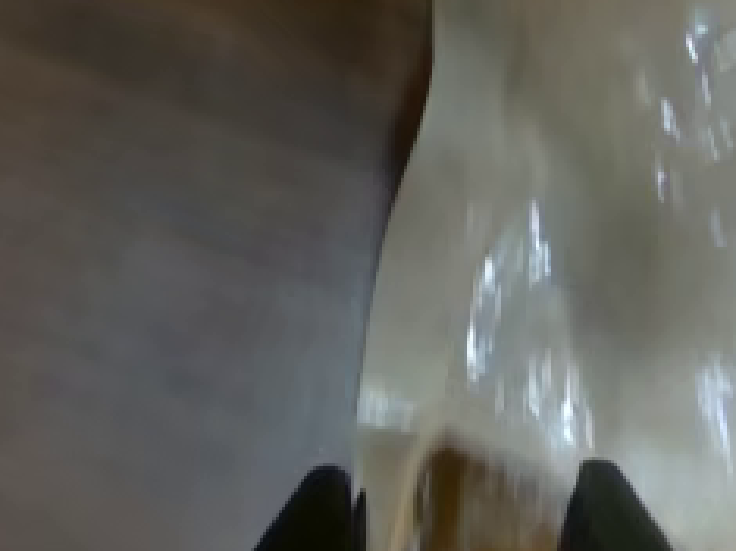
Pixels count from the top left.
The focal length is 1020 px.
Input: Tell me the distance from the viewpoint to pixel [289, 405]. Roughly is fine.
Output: 14 centimetres.
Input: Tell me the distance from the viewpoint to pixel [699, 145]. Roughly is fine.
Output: 11 centimetres.
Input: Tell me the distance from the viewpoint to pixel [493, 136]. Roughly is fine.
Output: 12 centimetres.
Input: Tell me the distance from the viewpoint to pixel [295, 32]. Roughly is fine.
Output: 12 centimetres.
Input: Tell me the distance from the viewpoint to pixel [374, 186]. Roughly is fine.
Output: 12 centimetres.
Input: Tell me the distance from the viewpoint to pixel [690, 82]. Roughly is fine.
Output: 11 centimetres.
